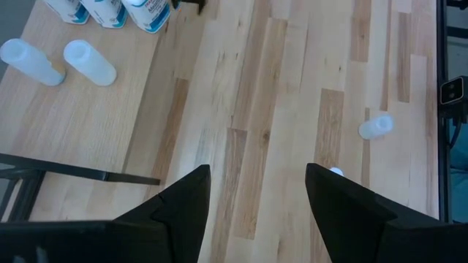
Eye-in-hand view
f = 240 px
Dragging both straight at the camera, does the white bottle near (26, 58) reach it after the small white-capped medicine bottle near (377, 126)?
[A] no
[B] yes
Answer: [A] no
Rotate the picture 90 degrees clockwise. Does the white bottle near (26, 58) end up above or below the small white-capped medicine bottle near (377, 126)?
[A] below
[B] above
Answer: [B] above
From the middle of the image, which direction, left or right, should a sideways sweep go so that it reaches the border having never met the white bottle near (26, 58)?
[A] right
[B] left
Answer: [A] right
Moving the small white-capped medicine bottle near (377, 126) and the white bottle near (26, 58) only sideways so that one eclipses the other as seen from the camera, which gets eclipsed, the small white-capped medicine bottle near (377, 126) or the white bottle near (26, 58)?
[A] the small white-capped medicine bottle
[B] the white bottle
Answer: [A] the small white-capped medicine bottle
